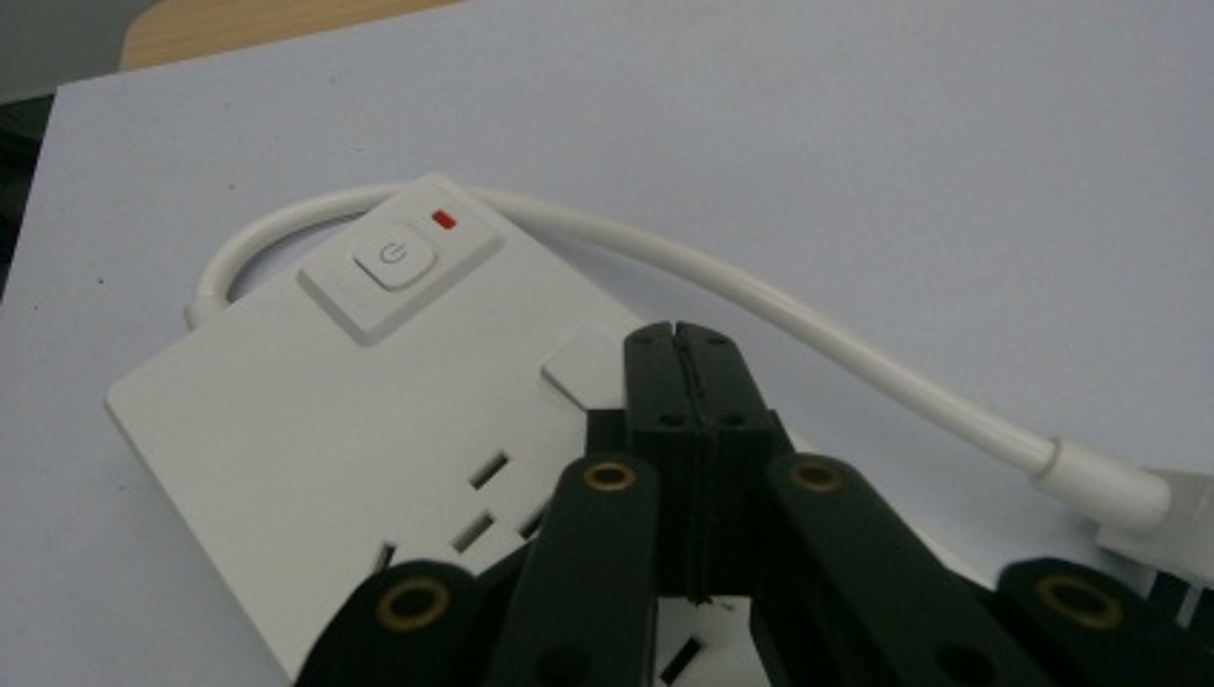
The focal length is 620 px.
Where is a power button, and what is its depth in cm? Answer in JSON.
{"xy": [393, 253], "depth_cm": 13.4}
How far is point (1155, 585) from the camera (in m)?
0.11
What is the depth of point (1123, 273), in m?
0.16
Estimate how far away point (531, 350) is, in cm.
12.3
